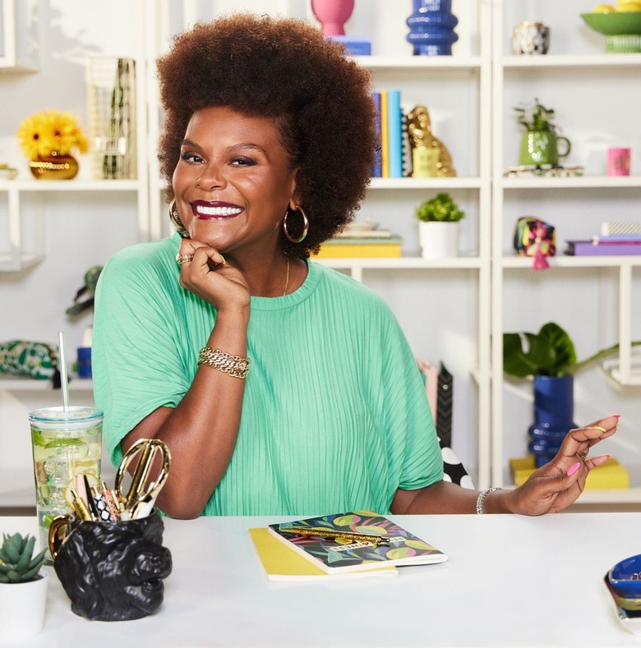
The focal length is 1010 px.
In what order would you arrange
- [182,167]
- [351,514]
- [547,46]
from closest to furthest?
1. [351,514]
2. [182,167]
3. [547,46]

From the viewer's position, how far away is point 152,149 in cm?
299

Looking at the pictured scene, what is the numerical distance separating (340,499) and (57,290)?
1.96 meters

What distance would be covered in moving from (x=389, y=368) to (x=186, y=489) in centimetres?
47

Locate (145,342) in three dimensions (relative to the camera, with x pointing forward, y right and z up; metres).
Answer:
(1.42, -0.25, -0.03)

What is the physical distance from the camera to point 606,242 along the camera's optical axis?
3.00 metres

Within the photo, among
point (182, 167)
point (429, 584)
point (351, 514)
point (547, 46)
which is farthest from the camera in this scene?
point (547, 46)

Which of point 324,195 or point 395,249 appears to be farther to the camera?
point 395,249

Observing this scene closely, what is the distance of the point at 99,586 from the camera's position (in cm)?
92

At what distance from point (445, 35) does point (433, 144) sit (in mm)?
317

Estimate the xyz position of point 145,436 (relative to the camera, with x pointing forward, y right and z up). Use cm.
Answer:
(136, -24, -15)

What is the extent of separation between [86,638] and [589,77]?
2.75 m

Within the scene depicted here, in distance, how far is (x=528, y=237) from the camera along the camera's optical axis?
119 inches

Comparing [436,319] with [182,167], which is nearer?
[182,167]

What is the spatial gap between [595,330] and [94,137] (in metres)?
1.70

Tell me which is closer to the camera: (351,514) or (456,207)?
(351,514)

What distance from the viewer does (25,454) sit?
334 cm

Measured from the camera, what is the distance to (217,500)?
4.81 feet

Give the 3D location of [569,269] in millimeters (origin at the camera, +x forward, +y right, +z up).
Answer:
(3279, 809, 176)

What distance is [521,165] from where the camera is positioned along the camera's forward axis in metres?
3.06

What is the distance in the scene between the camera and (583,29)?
3.18m

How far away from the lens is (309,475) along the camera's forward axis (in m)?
1.50

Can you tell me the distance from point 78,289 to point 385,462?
74.5 inches
